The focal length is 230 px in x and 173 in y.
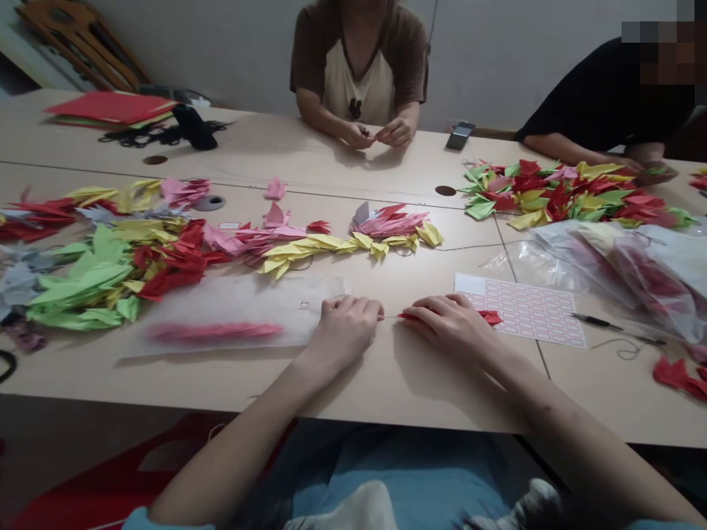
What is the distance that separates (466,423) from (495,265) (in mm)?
319

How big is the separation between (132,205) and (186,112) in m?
0.319

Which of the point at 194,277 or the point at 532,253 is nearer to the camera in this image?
the point at 194,277

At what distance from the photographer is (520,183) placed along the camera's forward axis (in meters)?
0.523

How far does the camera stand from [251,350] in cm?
30.1

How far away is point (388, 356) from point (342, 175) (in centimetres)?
54.5

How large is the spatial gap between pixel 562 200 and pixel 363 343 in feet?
1.973

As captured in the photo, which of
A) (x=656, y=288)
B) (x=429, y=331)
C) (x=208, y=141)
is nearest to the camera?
(x=429, y=331)

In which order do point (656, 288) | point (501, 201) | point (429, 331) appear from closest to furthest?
point (429, 331) < point (656, 288) < point (501, 201)

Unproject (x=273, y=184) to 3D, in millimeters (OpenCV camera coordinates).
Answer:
(-169, -227, 515)

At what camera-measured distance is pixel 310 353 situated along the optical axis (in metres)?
0.261

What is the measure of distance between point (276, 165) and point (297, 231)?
1.032ft

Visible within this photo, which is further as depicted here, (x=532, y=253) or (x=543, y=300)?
(x=532, y=253)

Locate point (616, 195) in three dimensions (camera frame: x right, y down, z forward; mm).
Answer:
(605, -213, 483)

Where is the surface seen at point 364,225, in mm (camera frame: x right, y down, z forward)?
(23, -99, 444)

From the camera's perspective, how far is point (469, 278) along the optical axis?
39.4cm

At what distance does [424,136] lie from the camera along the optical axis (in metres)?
0.768

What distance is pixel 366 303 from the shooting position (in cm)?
30.2

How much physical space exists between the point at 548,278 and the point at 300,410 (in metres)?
0.468

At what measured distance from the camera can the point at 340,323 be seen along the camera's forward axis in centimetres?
28.1

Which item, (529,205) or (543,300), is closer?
(543,300)

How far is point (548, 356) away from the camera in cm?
30.9

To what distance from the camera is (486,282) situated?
0.389 m
